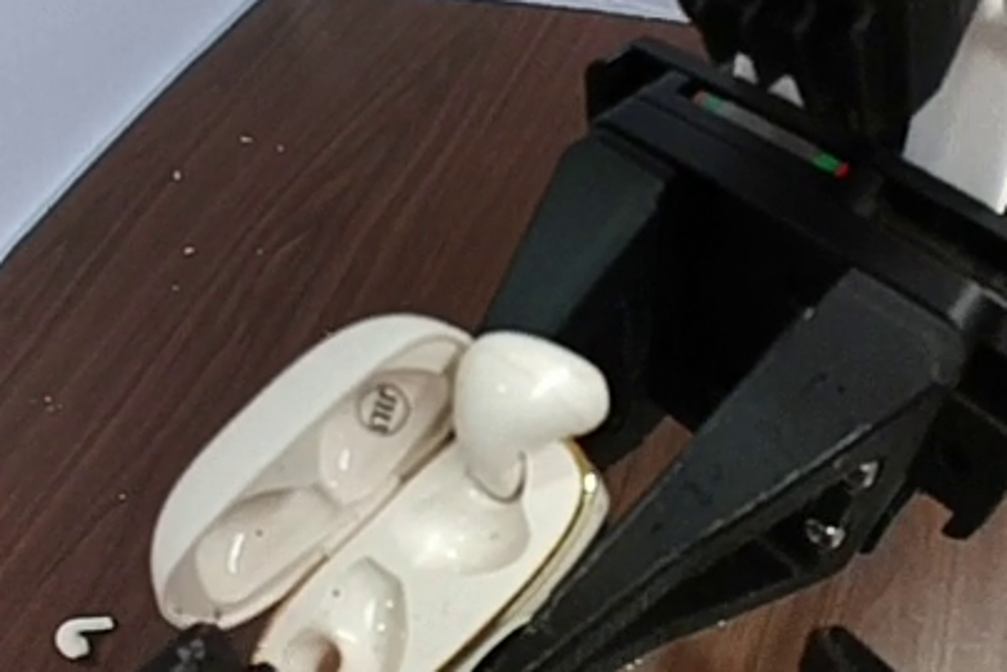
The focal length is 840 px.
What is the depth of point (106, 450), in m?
0.431
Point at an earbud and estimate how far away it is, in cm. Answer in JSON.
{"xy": [528, 393], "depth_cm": 11.0}
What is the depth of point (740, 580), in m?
0.122
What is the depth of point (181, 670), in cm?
7.9
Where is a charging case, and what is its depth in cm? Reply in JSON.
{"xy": [328, 510], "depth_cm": 11.2}
